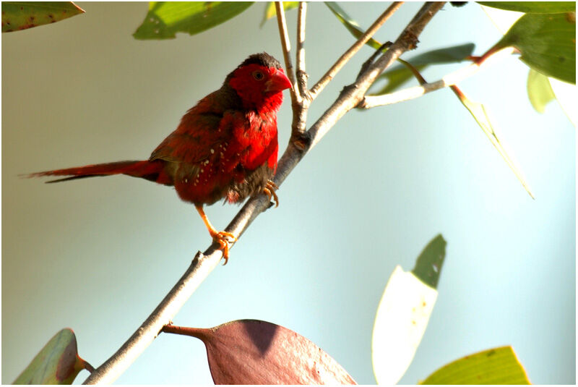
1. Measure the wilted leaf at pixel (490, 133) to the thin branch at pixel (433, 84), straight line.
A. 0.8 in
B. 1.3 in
B
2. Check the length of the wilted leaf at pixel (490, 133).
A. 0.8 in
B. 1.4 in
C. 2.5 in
C
